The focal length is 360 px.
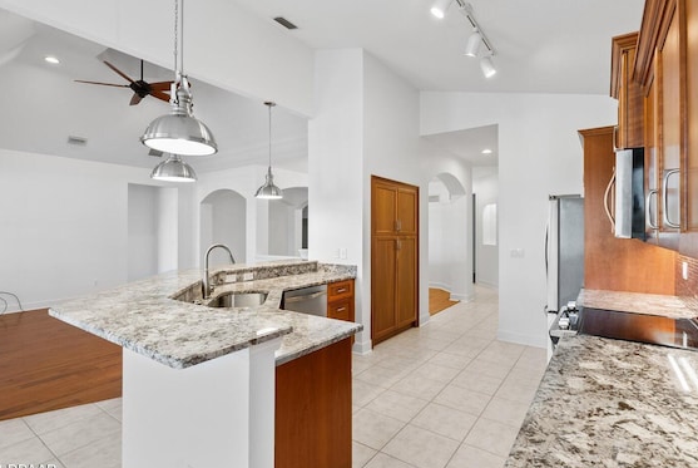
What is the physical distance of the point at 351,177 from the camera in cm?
405

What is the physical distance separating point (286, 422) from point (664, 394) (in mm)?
1256

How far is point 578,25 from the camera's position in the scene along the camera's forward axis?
2477mm

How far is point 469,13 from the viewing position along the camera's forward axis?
2.60 m

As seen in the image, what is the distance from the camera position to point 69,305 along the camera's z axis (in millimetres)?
1692

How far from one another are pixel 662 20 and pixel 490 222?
26.2ft

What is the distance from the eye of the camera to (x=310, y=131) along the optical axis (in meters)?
4.35

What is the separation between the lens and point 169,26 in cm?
277

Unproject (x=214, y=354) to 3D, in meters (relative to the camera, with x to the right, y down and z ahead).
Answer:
(-0.38, 0.34, 1.06)

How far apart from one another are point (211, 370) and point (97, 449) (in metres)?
1.73

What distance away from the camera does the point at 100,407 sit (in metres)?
2.97

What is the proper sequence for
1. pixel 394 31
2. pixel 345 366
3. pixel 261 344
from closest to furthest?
pixel 261 344 → pixel 345 366 → pixel 394 31

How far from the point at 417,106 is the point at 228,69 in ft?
9.06

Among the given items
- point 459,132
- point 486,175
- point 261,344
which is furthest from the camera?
point 486,175

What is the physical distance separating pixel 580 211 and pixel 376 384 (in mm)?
2383

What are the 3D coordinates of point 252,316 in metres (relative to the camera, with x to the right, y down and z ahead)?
(-0.38, 0.33, 1.45)

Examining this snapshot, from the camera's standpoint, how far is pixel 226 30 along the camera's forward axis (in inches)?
126

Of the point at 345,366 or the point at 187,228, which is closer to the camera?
the point at 345,366

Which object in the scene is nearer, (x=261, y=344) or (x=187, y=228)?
(x=261, y=344)

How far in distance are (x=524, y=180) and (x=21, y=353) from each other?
6.16m

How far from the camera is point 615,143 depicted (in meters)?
2.02

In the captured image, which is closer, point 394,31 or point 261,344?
point 261,344

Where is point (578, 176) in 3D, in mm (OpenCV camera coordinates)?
(2605, -656, 4001)
